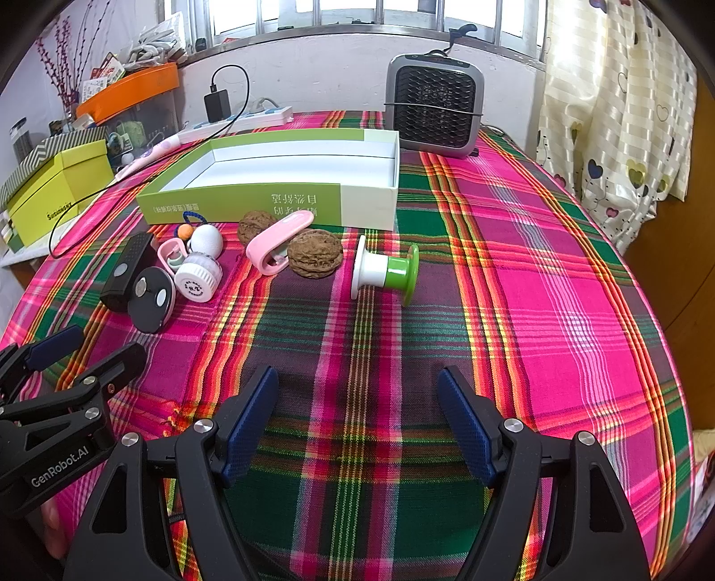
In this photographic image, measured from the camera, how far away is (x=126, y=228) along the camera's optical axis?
0.215m

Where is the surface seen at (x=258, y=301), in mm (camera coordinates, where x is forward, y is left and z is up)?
(151, 56, -1)

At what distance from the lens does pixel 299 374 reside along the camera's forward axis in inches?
4.82

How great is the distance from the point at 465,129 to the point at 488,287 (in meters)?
0.219

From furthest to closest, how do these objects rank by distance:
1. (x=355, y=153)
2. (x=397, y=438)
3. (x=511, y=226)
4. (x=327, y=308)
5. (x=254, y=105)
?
1. (x=254, y=105)
2. (x=355, y=153)
3. (x=511, y=226)
4. (x=327, y=308)
5. (x=397, y=438)

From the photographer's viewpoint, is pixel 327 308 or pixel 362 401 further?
pixel 327 308

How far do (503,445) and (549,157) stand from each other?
75.1 cm

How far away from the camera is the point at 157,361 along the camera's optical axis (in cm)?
12.2

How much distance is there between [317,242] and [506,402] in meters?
0.126

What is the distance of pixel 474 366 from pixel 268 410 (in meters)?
0.097

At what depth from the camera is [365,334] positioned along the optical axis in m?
0.137

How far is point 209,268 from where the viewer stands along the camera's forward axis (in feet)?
0.462

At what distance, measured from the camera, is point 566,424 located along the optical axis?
98 millimetres

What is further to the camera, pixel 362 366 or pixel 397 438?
pixel 362 366

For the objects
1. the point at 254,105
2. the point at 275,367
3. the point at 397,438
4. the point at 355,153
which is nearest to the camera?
the point at 397,438

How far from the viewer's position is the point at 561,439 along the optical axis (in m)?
0.063

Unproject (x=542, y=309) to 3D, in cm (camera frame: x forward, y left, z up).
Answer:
(14.6, -11.8, -0.7)

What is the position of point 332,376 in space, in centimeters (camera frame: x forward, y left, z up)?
(12.2, 1.0, -3.5)

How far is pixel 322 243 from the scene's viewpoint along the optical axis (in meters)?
0.143

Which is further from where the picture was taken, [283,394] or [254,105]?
[254,105]

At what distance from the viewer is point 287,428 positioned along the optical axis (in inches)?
4.15

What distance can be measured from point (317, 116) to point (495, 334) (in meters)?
0.511
